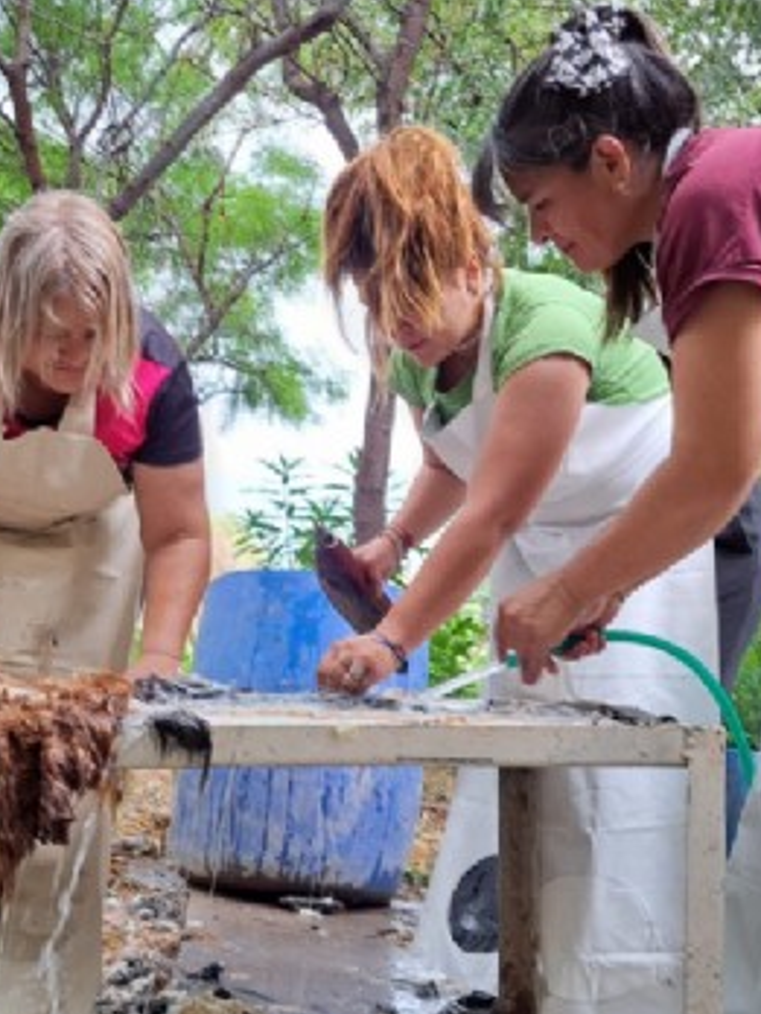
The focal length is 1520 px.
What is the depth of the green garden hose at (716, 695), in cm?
223.8
